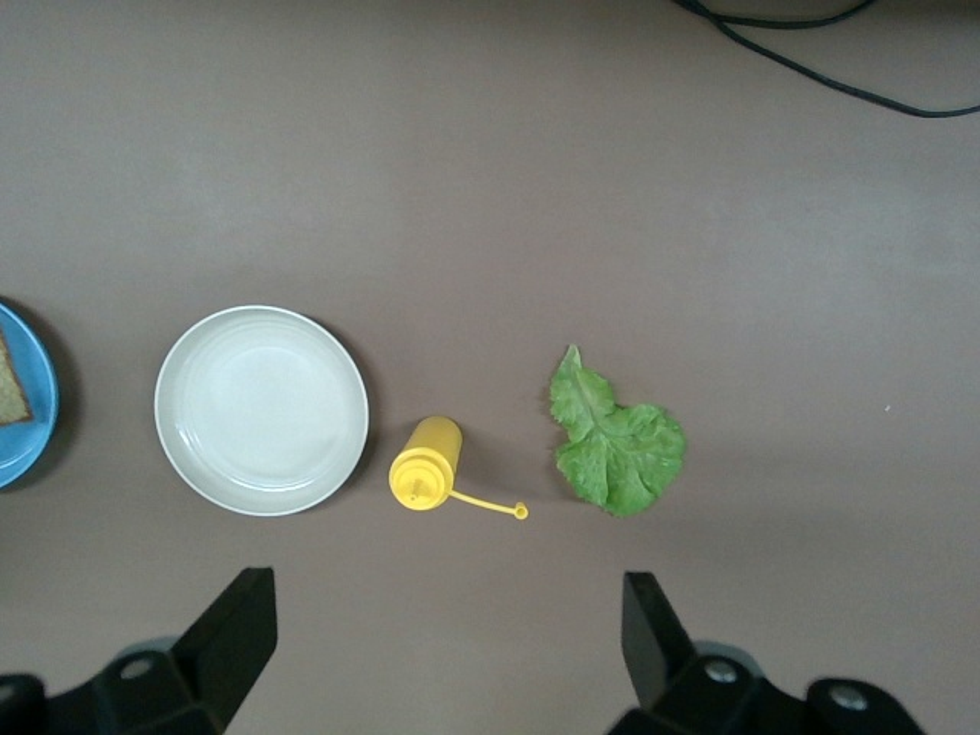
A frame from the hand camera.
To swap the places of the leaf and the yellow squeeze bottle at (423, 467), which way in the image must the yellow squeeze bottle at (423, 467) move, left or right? Right
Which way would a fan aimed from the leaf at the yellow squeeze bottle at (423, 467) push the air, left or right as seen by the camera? Left
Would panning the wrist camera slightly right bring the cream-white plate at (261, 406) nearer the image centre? No
